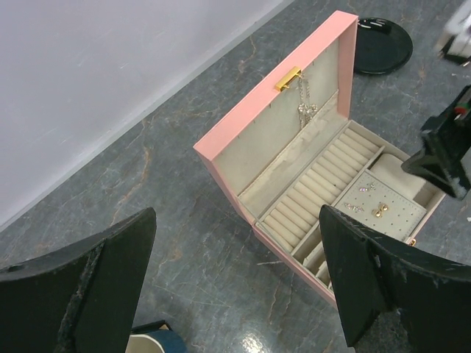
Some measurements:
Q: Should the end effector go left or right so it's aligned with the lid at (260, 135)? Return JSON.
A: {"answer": "right"}
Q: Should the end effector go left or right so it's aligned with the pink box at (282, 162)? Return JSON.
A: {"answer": "right"}
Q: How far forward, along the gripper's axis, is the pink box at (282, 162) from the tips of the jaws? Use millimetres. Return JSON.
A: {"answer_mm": 189}
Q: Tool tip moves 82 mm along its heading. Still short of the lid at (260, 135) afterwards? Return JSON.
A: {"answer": true}
